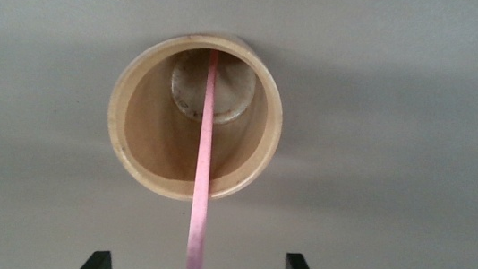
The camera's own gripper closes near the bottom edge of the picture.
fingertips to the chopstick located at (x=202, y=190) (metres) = right: 0.000, up: 0.034 and forward: 0.009
